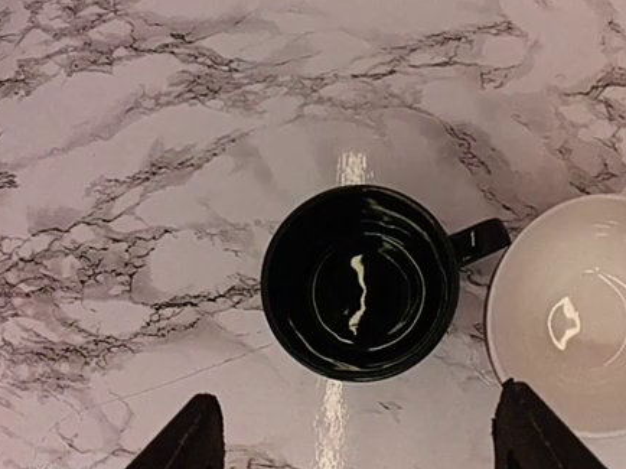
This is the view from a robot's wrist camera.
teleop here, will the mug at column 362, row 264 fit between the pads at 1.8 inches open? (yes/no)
No.
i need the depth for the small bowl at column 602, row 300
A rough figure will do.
10 inches.
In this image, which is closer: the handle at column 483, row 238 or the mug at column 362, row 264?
The handle.
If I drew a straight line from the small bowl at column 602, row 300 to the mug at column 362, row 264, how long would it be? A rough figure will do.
6 inches.
